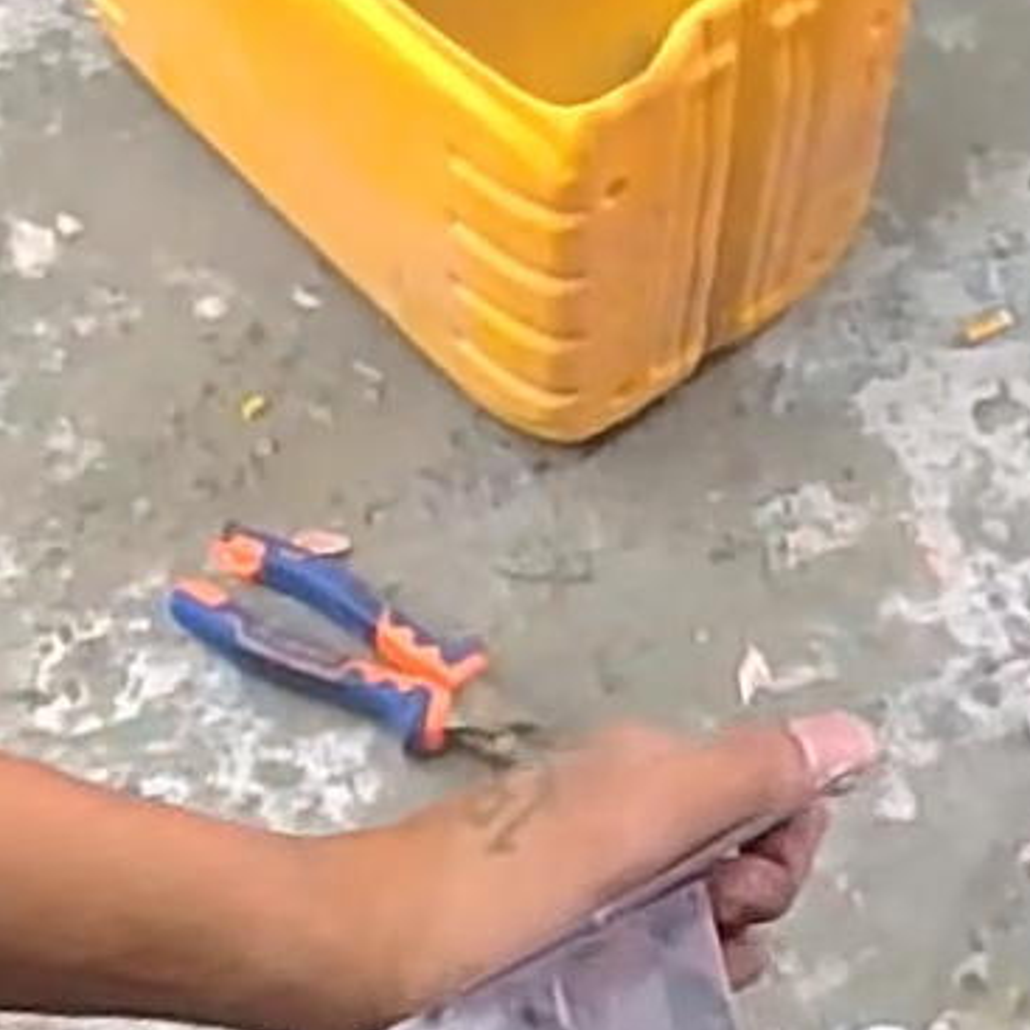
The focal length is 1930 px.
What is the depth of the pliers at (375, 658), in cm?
84.5
